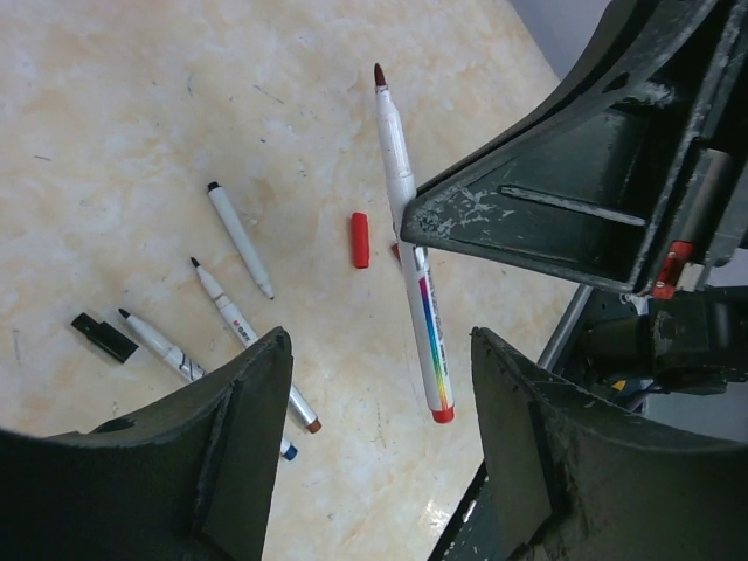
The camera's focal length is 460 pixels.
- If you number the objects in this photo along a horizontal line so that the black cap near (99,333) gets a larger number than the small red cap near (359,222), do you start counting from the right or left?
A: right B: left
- A
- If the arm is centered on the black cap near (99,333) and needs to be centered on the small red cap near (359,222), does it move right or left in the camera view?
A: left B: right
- B
